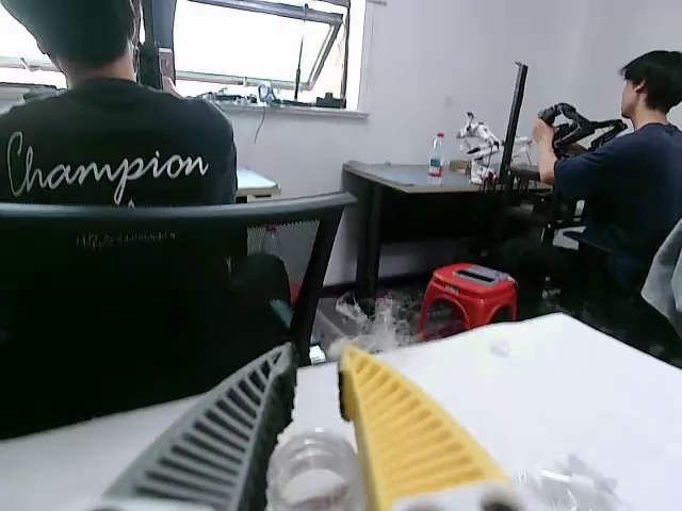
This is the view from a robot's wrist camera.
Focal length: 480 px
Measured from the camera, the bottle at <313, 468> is 40.5 centimeters away.
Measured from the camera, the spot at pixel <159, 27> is 164.9 centimeters away.
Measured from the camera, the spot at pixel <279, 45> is 195.9 centimeters away.
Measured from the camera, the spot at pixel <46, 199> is 62.1 centimeters away.
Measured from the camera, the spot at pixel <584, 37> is 254.4 centimeters away.
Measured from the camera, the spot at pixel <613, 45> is 242.5 centimeters away.
